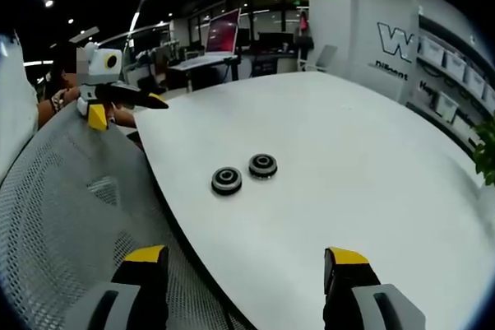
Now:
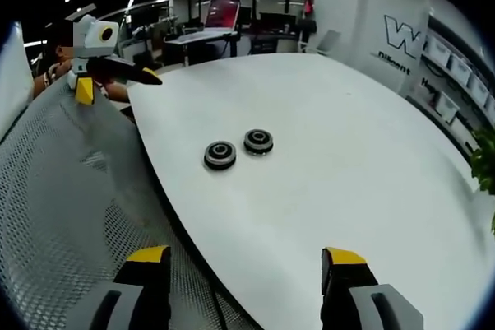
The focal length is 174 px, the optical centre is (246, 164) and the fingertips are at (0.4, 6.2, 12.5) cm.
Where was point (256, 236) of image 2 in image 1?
[263, 255]
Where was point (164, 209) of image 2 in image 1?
[173, 231]
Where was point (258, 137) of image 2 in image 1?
[262, 161]
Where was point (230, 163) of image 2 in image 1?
[236, 188]
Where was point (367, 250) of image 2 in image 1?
[375, 256]
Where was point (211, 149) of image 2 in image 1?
[218, 175]
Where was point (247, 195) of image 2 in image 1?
[254, 217]
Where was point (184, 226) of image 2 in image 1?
[193, 247]
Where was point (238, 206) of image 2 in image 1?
[245, 228]
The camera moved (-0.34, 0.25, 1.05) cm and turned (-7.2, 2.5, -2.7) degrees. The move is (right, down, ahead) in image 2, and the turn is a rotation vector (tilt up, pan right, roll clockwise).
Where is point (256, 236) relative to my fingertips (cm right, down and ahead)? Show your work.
Match in image 1: (263, 255)
Lens distortion: small
Corrected for the turn = (263, 255) rotated by (7.2, -2.5, 2.7) degrees = (251, 229)
Disparity in y = 229 - 236 = -7 px, too small to triangulate
Estimated depth ≈ 17.4 cm
Right of the camera ≈ 1.0 cm
Down from the camera ≈ 7.7 cm
From the fingertips = (right, down, depth) - fingertips = (1.0, 7.7, 17.4) - (0.4, 6.2, 12.5) = (0.6, 1.5, 4.9) cm
Would the fingertips close on that exact spot? no
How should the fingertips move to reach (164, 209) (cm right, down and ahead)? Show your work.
Match in image 1: (173, 231)
Lens distortion: too large to triangulate
Estimated depth ≈ 20.8 cm
Right of the camera ≈ -10.8 cm
Down from the camera ≈ 6.0 cm
From the fingertips = (right, down, depth) - fingertips = (-10.8, 6.0, 20.8) - (0.4, 6.2, 12.5) = (-11.2, -0.2, 8.3) cm
Would the fingertips close on that exact spot? no
